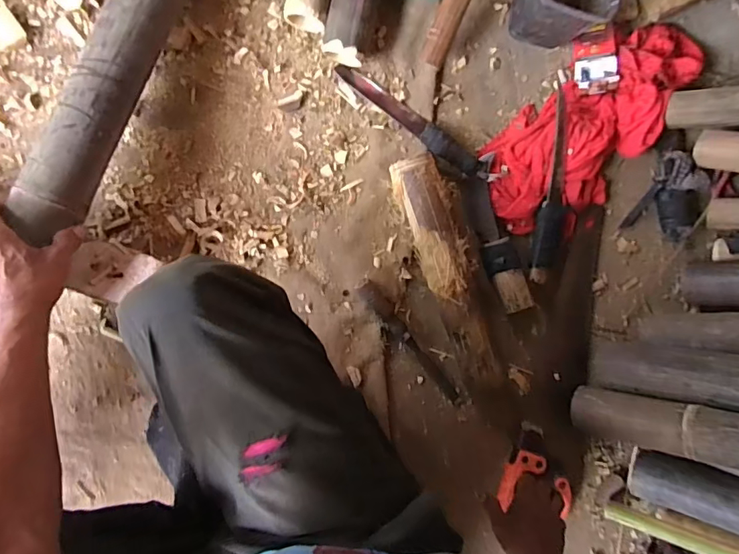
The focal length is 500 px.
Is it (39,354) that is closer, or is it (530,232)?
(39,354)

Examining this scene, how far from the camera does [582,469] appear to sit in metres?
0.797

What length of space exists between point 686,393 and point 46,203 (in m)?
0.838

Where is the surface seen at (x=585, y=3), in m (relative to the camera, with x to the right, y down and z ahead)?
(0.317, -0.402, 0.739)

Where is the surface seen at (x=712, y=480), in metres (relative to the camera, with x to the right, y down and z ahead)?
(0.475, 0.283, 0.698)

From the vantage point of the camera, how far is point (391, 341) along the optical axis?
2.452 ft

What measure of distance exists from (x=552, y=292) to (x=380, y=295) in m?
0.272

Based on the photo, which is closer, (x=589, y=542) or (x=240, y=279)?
(x=240, y=279)

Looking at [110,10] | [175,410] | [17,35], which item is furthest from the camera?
[17,35]

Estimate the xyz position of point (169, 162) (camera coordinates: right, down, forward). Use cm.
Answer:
(-27.8, -15.9, 68.3)

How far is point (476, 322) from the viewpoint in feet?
2.324

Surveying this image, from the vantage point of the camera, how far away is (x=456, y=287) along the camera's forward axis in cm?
69.9

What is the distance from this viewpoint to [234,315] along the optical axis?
428mm

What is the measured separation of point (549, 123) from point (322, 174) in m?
0.352

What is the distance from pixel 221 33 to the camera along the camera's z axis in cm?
69.2

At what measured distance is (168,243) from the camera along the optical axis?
68.2 centimetres

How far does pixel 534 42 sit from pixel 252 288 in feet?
1.918

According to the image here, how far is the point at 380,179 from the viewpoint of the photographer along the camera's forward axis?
0.729 metres

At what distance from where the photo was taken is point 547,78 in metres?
0.781

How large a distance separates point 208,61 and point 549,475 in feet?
2.548

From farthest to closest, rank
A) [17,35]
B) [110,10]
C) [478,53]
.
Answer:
1. [478,53]
2. [17,35]
3. [110,10]

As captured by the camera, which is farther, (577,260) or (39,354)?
(577,260)

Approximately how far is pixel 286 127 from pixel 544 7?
1.242ft
